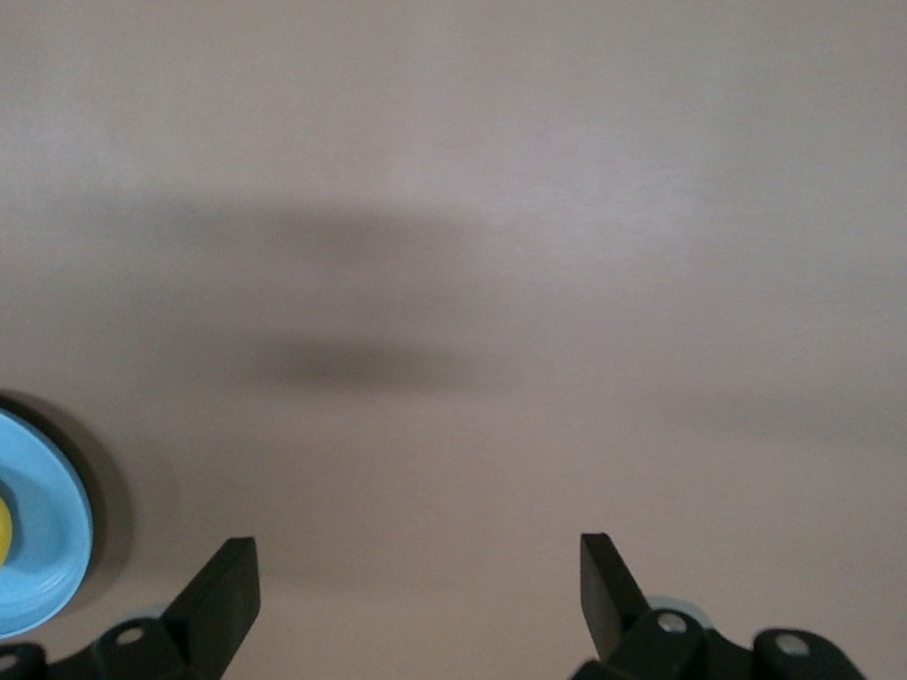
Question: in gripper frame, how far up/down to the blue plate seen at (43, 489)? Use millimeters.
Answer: It's 80 mm down.

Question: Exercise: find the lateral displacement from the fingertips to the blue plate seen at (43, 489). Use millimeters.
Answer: Looks like 299 mm to the left.

